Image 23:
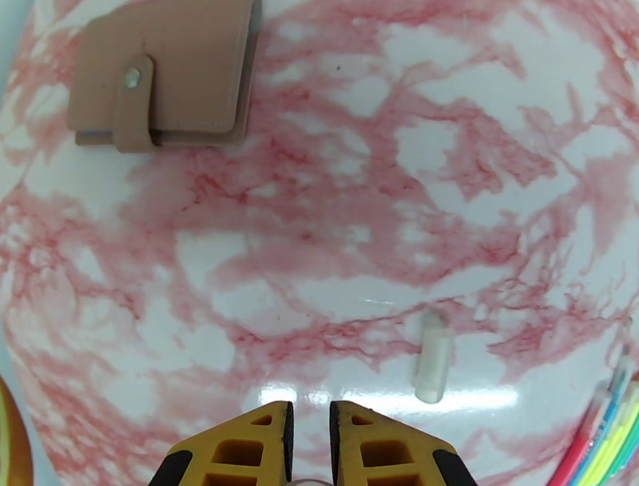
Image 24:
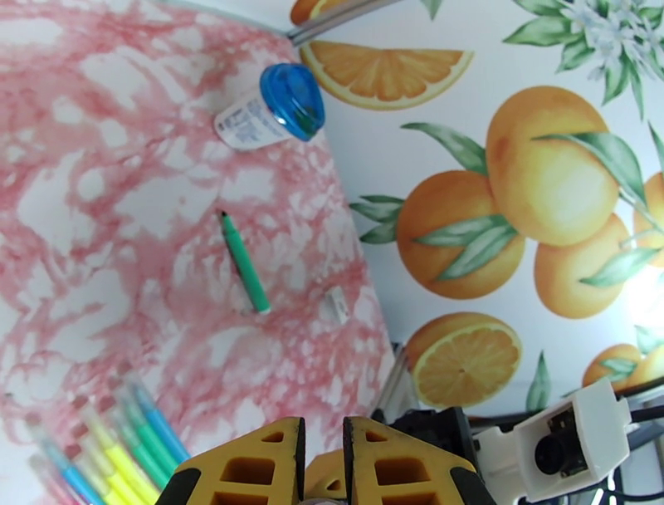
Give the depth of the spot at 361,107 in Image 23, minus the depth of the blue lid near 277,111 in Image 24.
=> -19.1 cm
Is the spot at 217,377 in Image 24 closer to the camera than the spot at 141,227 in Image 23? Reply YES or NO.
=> NO
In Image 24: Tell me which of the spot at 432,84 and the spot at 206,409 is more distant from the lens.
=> the spot at 432,84
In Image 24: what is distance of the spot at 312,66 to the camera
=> approximately 66.0 cm
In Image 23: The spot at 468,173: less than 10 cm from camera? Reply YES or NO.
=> NO
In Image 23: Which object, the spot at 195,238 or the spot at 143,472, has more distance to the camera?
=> the spot at 143,472
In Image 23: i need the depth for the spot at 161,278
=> approximately 15.7 cm
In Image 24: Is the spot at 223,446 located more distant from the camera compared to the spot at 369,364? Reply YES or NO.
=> NO
